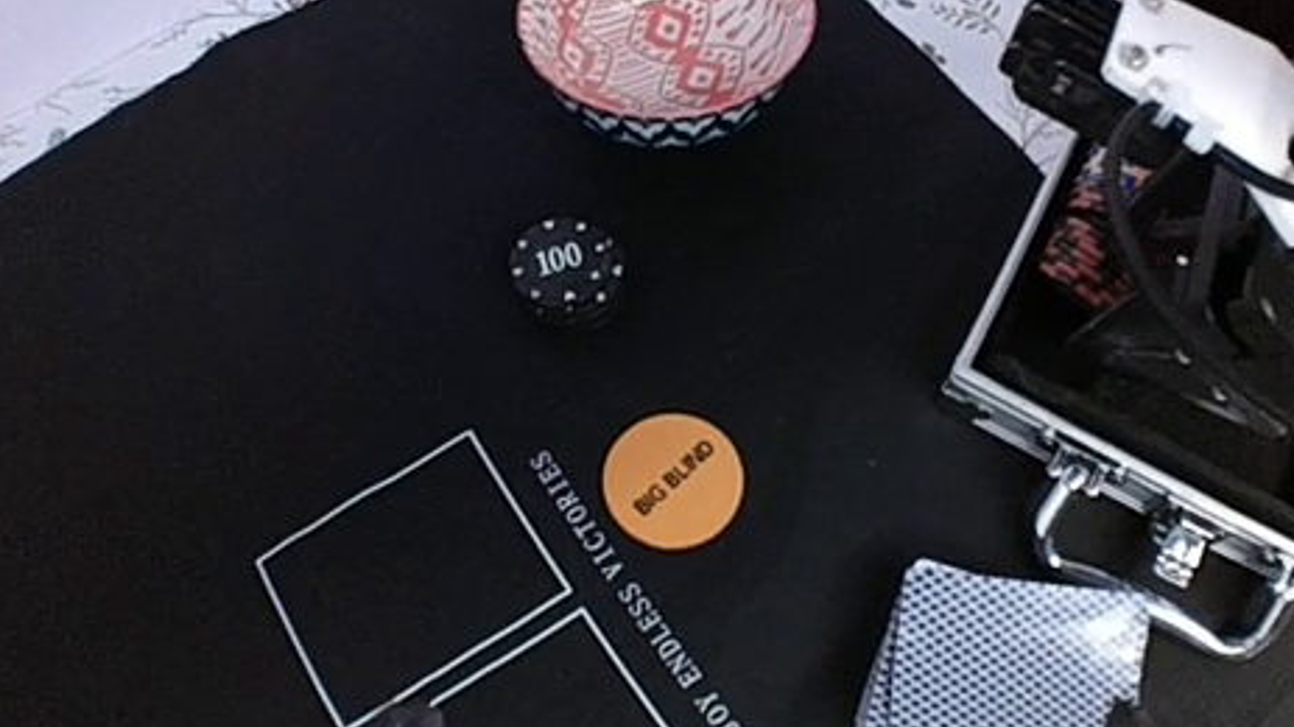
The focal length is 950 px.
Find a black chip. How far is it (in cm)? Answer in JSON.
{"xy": [568, 267], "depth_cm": 34.8}
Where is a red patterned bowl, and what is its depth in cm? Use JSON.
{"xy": [669, 23], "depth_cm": 41.5}
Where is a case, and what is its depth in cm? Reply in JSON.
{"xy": [1239, 527], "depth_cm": 29.7}
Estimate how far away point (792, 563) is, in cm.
31.5
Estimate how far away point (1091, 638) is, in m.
0.281
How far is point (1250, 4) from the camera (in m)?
0.379
